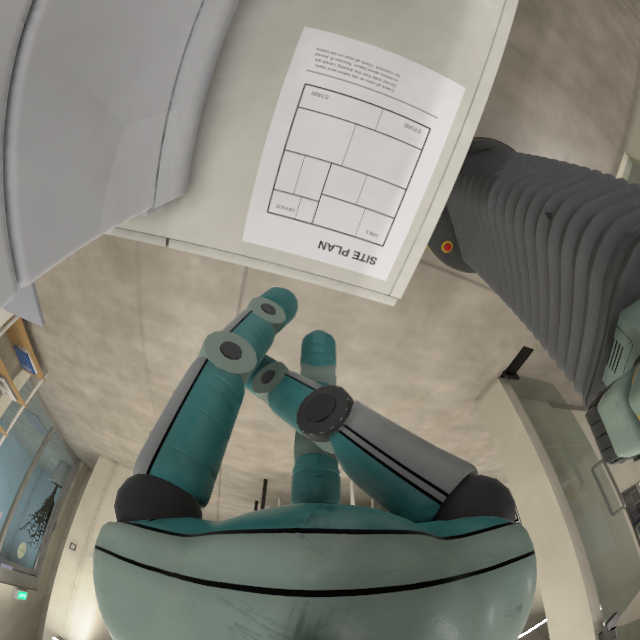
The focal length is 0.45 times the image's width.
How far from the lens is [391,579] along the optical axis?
19 mm

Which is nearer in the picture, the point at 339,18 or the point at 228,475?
the point at 339,18

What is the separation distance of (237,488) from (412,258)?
3.29 meters

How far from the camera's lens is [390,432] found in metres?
0.06

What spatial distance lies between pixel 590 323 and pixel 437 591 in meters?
0.55

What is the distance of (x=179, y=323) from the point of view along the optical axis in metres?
1.50

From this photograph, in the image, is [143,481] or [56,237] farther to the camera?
[56,237]

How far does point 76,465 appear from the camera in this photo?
2778 millimetres

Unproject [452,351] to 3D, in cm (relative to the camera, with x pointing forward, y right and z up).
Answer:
(161.8, 80.3, -19.1)

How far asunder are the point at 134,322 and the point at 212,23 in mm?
1695

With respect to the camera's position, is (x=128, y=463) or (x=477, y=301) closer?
(x=477, y=301)

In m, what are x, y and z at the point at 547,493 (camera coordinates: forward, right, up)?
(1.030, 1.252, -0.955)

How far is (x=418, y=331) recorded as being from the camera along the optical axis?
1531 mm

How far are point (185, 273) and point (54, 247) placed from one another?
131.4cm

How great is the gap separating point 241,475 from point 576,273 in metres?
3.03

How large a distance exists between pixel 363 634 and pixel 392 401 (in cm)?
198.5

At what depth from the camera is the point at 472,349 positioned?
1.61 meters

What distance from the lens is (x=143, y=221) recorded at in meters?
0.35

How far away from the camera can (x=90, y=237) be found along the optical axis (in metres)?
0.17

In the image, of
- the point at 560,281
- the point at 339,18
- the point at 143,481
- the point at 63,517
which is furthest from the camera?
the point at 63,517

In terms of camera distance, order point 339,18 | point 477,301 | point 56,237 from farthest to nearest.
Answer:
1. point 477,301
2. point 339,18
3. point 56,237

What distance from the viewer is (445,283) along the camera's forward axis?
136.1 cm

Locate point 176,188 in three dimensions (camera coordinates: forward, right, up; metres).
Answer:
(0.294, -0.173, 0.159)
